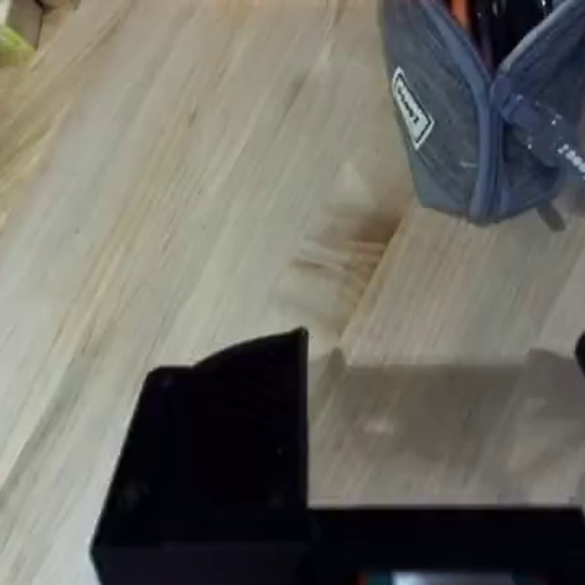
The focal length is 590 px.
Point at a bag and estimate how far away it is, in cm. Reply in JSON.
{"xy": [486, 121], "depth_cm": 25.2}
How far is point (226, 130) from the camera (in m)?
0.359
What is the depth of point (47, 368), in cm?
35.2
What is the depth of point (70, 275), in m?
0.361
